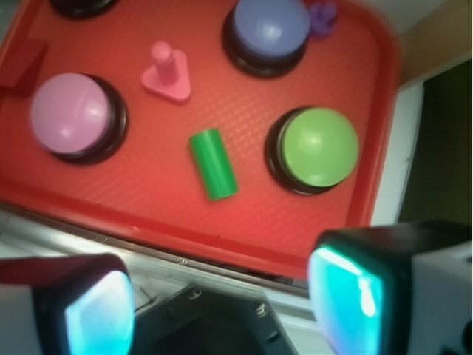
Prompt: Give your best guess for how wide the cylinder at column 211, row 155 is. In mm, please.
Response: 28 millimetres.

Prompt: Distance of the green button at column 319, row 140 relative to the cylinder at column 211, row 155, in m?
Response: 0.095 metres.

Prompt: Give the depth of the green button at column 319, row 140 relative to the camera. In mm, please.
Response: 210 millimetres.

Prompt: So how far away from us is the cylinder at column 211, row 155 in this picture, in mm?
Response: 210 millimetres.

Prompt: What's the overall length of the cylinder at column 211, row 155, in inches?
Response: 2.3 inches.

